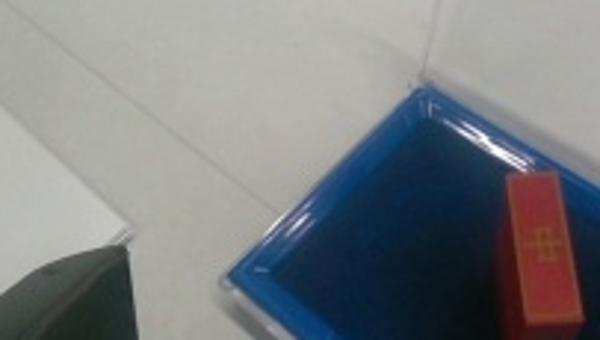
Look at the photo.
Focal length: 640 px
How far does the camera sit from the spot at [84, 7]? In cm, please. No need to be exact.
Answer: Its depth is about 27 centimetres.
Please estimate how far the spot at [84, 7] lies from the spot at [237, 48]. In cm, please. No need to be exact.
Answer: Just about 7 centimetres.
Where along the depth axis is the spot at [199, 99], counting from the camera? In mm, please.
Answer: Its depth is about 233 millimetres.
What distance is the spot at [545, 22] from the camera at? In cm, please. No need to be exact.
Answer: Roughly 22 centimetres.
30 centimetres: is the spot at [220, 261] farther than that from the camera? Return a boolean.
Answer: false
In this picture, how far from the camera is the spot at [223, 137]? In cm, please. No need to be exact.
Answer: Roughly 22 centimetres from the viewpoint.
